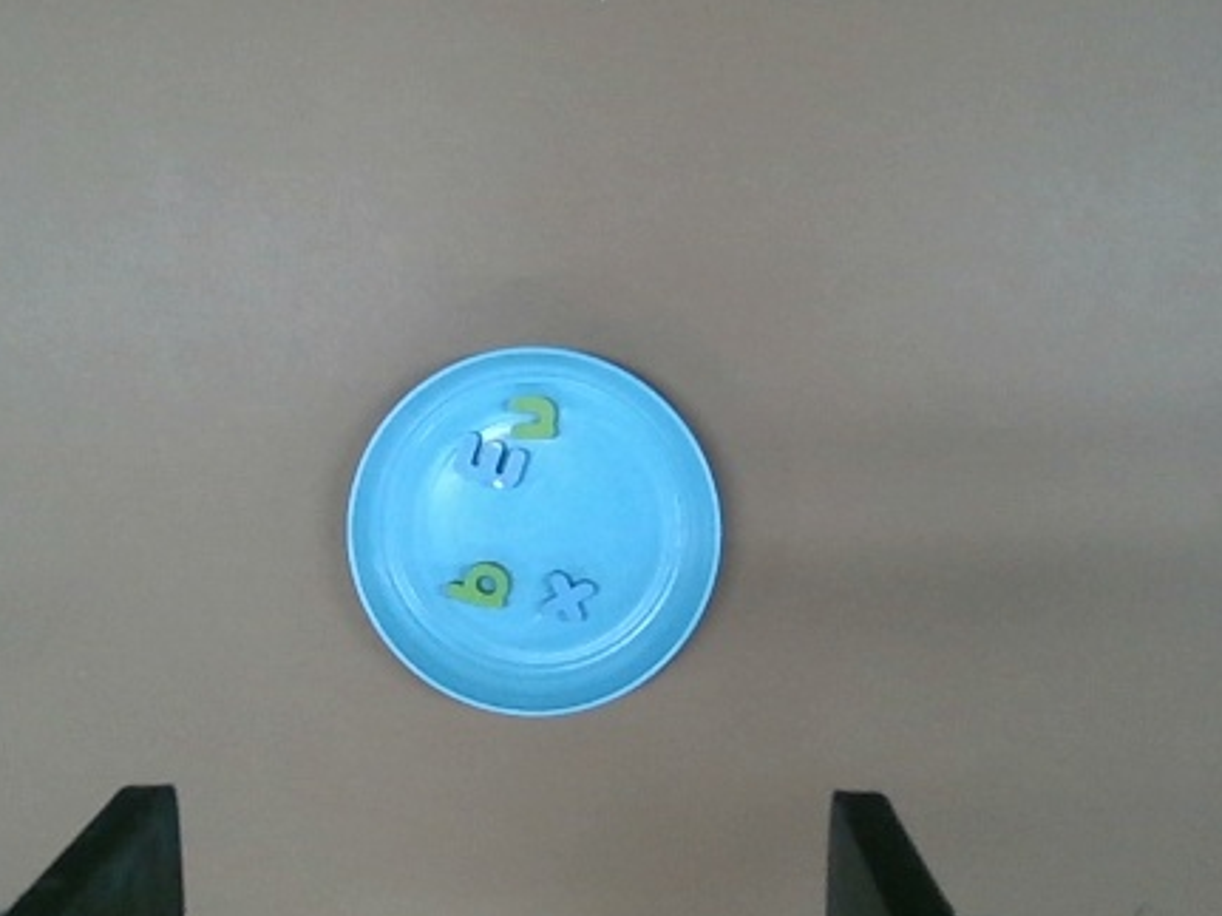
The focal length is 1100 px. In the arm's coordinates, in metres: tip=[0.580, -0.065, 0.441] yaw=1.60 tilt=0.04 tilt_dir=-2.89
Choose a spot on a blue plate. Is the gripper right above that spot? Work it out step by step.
Blue plate: at (537, 517)
Spot straight below the gripper: (563, 506)
Error right in the image ≈ -0.014 m
Error up in the image ≈ -0.006 m
Image right, in the arm's axes = (cos(yaw), sin(yaw)) = (cos(1.60), sin(1.60)) = (-0.029, 1.000)
Image up, in the arm's axes = (-sin(yaw), cos(yaw)) = (-1.000, -0.029)
Move = error right × image right + error up × image up = -0.014 × (-0.029, 1.000) + (-0.006) × (-1.000, -0.029) = (0.006, -0.014) m
Target = tip + move = (0.580, -0.065) + (0.006, -0.014) = (0.586, -0.079) m
Distance to move = √(0.006² + (-0.014)²) = 0.015 m
Lined up (within 0.02 m)? 0.015 < 0.02, so yes
